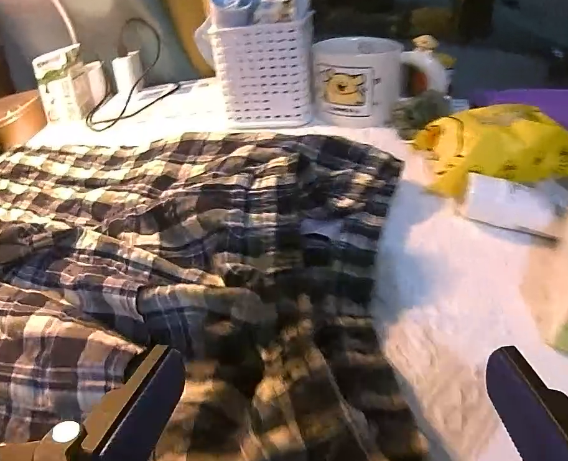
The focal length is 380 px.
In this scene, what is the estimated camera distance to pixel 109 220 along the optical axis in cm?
26.7

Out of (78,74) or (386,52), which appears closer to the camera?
(386,52)

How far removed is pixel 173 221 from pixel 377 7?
1.346 ft

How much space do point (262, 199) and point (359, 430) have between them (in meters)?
0.141

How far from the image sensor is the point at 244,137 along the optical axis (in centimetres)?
31.7

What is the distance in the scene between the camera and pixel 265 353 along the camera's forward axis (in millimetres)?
168

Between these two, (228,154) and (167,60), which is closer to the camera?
(228,154)

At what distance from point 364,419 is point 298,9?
0.343 metres

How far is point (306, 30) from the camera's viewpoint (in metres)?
0.340

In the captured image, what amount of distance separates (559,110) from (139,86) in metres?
0.526

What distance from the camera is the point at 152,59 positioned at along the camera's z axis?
459mm

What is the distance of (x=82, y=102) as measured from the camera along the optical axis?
46.3 centimetres

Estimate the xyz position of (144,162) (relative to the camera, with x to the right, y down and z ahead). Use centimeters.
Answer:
(-13.3, -6.4, 34.1)

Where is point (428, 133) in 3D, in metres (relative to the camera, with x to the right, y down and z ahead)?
(0.117, -0.080, 0.291)

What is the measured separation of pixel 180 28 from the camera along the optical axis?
1.421 feet

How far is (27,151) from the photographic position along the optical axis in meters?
0.407

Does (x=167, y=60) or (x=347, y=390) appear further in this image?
(x=167, y=60)

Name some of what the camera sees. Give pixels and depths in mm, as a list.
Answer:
- bare white table (464, 289): 202 mm
- white basket (262, 73): 358 mm
- mug (354, 79): 347 mm
